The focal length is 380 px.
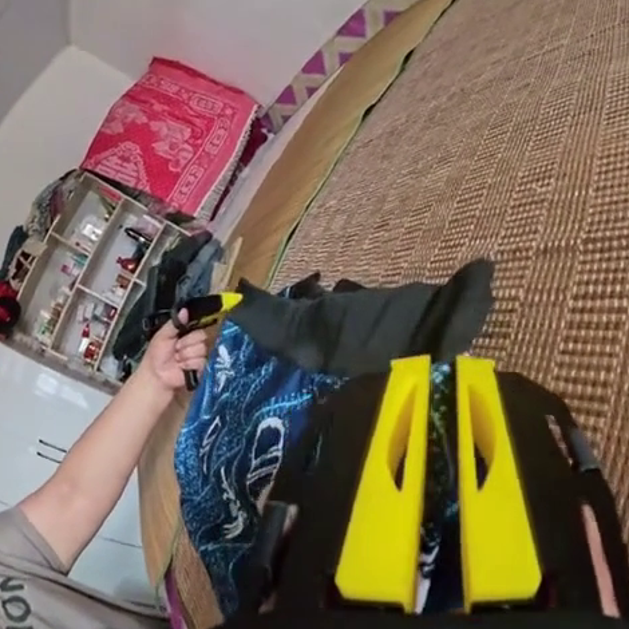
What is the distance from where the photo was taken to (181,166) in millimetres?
2553

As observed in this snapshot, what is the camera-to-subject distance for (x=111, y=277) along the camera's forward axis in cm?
276.0

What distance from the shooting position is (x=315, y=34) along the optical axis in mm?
1863

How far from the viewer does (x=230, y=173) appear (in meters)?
2.634

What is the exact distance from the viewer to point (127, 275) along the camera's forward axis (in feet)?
8.991

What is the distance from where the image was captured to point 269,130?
110.47 inches
